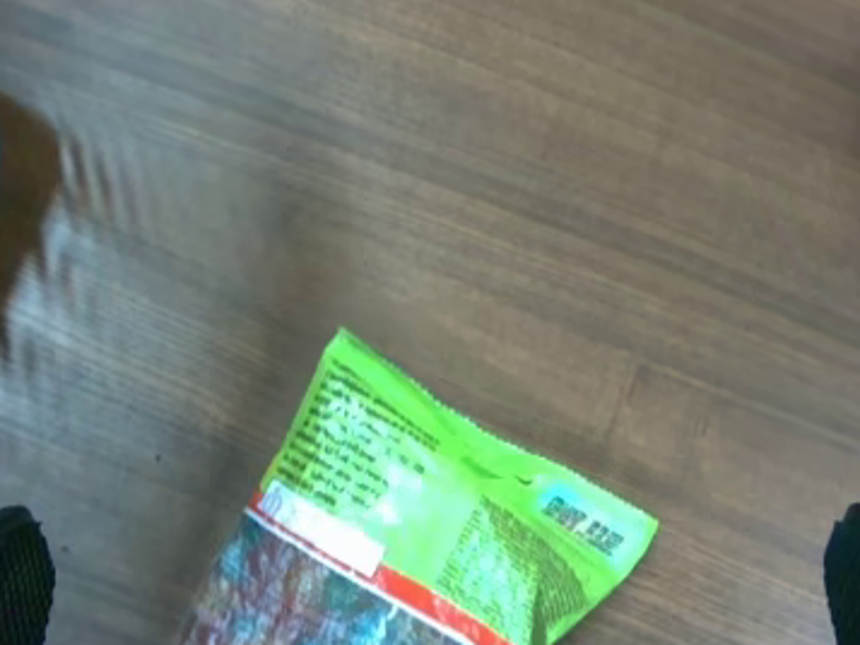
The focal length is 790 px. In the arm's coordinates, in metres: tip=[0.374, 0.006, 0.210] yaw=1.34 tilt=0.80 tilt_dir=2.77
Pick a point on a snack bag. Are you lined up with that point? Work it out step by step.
Snack bag: pixel (427, 549)
Where the gripper would land if it went straight down: (358, 546)
Gap right in the image ≈ 0.024 m
Gap up in the image ≈ -0.001 m
Image right, in the arm's axes = (cos(yaw), sin(yaw)) = (cos(1.34), sin(1.34)) = (0.229, 0.973)
Image up, in the arm's axes = (-sin(yaw), cos(yaw)) = (-0.973, 0.229)
Move = gap right × image right + gap up × image up = 0.024 × (0.229, 0.973) + (-0.001) × (-0.973, 0.229) = (0.006, 0.023) m
Goal = tip + move = (0.374, 0.006) + (0.006, 0.023) = (0.380, 0.029) m
Distance to move = √(0.006² + 0.023²) = 0.024 m
Lined up (within 0.02 m)? 0.024 ≥ 0.02, so no
